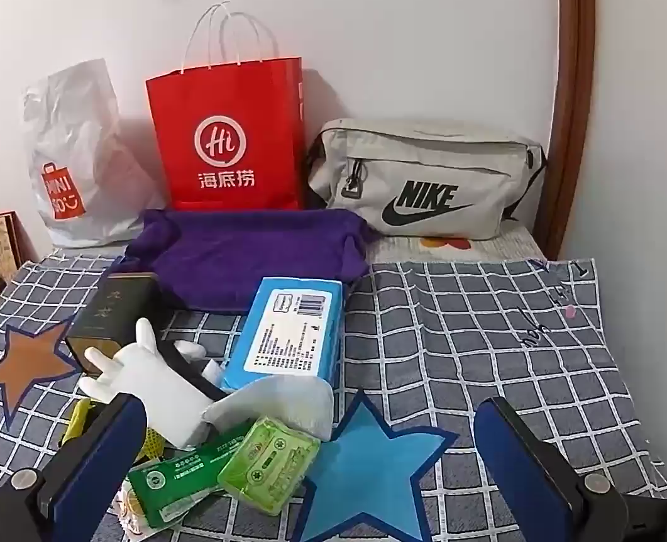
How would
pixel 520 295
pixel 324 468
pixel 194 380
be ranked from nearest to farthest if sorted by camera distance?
1. pixel 324 468
2. pixel 194 380
3. pixel 520 295

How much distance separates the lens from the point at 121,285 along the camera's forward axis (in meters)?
0.410

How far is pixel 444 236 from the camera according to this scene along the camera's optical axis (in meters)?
0.602

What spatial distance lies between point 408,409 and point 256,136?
0.434 m

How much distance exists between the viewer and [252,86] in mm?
511

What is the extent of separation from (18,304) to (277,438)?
1.655 ft

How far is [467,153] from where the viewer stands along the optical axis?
55.6 cm

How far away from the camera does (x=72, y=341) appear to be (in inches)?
13.43

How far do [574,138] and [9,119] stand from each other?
3.956 ft

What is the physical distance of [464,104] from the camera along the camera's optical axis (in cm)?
62.7

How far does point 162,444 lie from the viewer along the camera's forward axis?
296mm

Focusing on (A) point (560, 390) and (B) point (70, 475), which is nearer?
(B) point (70, 475)

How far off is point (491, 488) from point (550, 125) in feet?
2.156

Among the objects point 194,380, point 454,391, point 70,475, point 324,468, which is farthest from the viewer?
point 454,391

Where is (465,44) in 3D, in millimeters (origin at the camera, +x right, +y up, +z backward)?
(235, 396, -566)

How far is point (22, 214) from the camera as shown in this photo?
0.757 meters

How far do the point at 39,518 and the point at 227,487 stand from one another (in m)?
0.241

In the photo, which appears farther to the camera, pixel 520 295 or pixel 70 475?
pixel 520 295

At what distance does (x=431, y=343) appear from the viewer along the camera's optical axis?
15.96 inches

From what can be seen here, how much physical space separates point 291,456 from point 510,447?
0.230m

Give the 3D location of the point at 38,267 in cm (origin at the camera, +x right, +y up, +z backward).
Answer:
(-52.4, 1.2, -54.4)

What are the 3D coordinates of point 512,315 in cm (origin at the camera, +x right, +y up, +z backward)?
(22.5, -5.4, -44.9)

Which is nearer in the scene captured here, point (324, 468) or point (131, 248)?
point (324, 468)
